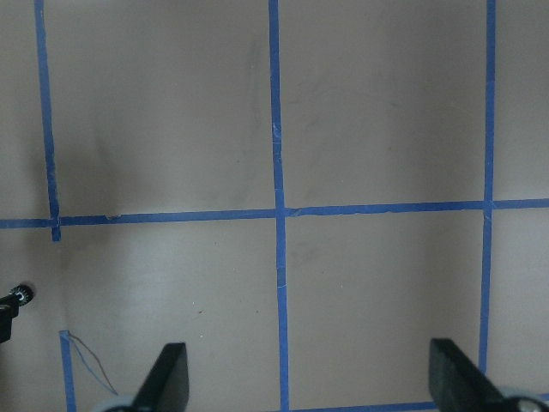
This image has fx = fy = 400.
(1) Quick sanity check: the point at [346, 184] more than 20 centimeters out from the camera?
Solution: yes
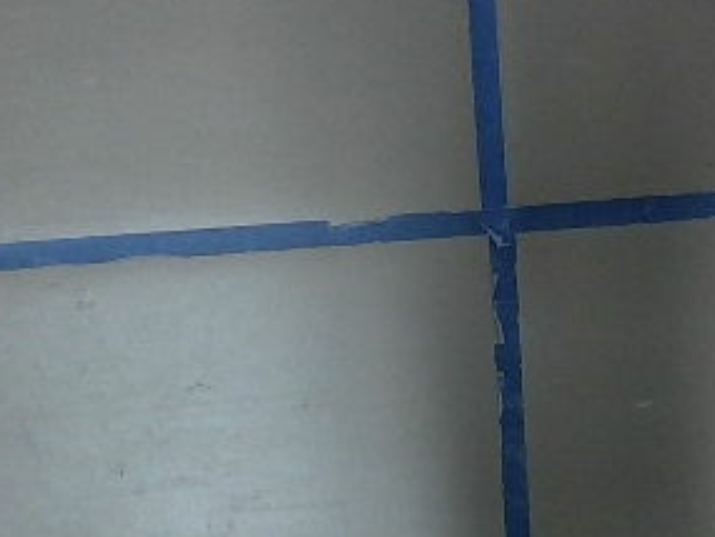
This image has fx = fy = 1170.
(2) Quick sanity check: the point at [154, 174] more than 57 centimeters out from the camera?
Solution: no
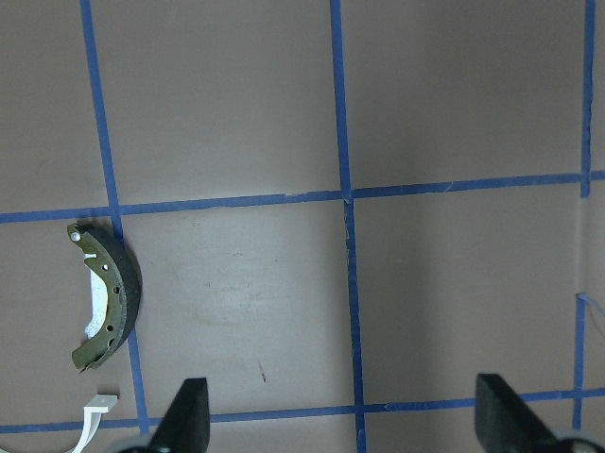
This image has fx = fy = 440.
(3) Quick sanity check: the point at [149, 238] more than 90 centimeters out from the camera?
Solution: no
